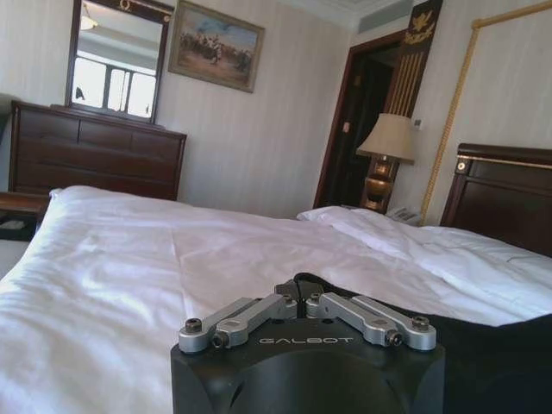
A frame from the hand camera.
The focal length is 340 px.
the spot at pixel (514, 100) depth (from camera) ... 2.0 m.
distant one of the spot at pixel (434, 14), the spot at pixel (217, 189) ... The spot at pixel (217, 189).
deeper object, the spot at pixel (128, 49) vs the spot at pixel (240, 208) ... The spot at pixel (240, 208).
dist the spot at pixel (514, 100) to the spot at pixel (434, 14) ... 1.1 m.
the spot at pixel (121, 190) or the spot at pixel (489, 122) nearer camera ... The spot at pixel (489, 122).
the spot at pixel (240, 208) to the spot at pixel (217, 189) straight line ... 0.3 m.
